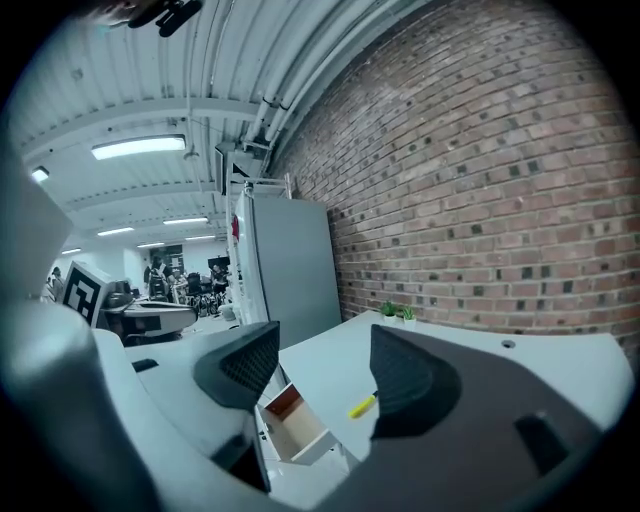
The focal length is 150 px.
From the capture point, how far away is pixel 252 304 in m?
0.782

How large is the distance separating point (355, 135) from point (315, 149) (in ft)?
1.499

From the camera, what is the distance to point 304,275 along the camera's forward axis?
883 millimetres

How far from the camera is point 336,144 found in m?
0.932

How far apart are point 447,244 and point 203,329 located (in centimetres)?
364.0

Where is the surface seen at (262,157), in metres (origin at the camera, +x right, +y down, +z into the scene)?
(-0.785, -1.308, 1.783)

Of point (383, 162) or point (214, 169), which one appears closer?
point (383, 162)

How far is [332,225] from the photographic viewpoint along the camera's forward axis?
1.084m

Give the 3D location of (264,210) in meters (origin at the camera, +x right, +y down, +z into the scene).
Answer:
(-0.300, -0.233, 0.770)

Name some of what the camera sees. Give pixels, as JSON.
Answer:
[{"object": "drawer", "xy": [295, 425]}, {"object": "screwdriver", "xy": [362, 407]}]

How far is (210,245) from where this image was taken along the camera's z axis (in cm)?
345.4

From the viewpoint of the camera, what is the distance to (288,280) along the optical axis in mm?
821

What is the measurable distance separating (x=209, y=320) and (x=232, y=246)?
2844 millimetres

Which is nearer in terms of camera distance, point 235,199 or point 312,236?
point 312,236

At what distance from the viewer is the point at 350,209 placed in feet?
3.026

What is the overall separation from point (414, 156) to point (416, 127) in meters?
0.148

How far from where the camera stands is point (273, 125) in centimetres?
120.8

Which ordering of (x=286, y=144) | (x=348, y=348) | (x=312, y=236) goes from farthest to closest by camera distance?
(x=286, y=144)
(x=312, y=236)
(x=348, y=348)
